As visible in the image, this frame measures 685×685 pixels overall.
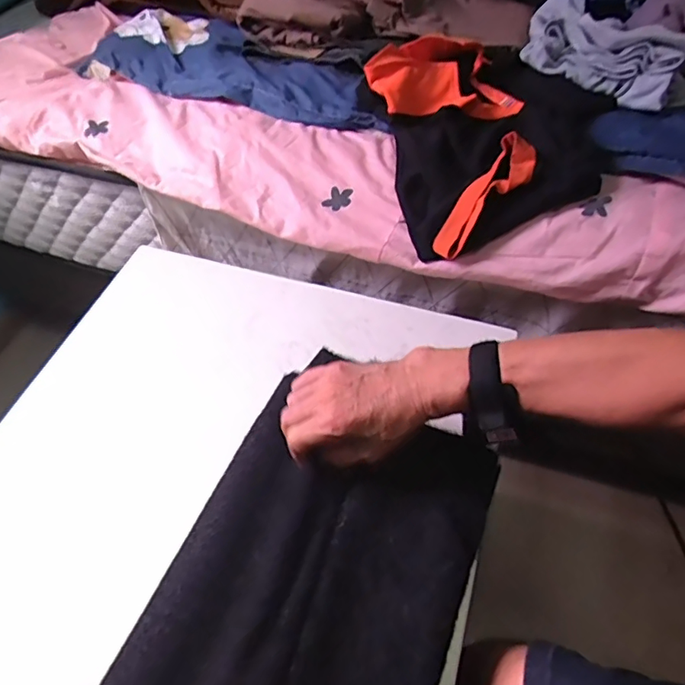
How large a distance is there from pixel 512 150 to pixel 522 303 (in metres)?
0.17

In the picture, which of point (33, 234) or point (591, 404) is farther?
point (33, 234)

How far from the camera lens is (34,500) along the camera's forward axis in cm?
53.3

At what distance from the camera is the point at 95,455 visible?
56.5cm

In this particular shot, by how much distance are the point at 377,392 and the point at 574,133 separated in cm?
38.1

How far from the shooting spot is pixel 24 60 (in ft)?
2.51

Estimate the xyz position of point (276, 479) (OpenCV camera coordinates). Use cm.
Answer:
(-5.9, 12.2, 47.3)

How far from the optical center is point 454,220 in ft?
1.86

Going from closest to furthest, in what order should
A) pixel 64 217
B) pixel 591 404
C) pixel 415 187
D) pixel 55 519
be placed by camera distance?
pixel 591 404, pixel 55 519, pixel 415 187, pixel 64 217

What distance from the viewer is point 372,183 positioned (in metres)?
0.62

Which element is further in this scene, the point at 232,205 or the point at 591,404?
the point at 232,205

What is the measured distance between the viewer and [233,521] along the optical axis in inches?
17.87

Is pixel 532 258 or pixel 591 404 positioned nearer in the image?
pixel 591 404

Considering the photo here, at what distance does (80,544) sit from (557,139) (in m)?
0.65

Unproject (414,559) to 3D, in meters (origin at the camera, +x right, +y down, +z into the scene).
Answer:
(0.060, 0.180, 0.443)

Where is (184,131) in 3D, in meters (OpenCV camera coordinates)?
(-0.201, -0.268, 0.678)

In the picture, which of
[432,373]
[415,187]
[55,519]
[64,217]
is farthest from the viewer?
[64,217]

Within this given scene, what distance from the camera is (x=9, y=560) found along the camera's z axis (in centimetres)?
50.1

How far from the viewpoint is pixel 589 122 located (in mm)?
597

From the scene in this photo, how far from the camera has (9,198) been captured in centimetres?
79.8

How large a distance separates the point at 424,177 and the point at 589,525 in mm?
634

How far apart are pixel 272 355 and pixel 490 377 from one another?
265mm

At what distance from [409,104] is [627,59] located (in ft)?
0.86
